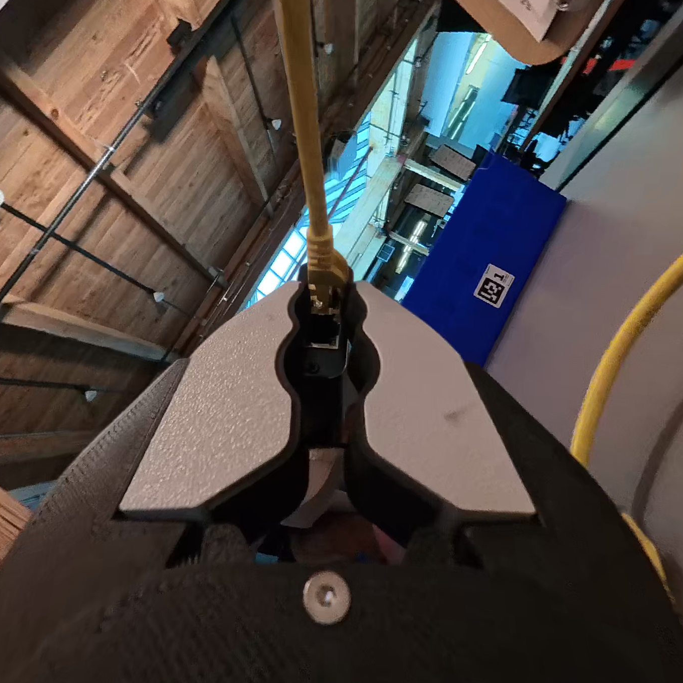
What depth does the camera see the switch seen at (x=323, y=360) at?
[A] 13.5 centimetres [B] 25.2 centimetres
A
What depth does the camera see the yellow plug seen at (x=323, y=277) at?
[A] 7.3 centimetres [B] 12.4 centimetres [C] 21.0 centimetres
B
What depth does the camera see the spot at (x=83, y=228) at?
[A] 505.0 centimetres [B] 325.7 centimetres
B
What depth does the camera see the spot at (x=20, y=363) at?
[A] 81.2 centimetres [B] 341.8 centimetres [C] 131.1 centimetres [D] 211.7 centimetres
B
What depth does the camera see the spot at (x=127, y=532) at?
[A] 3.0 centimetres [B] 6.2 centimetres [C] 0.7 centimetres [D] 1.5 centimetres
B
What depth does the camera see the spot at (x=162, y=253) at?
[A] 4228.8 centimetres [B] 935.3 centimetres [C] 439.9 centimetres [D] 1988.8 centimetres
C
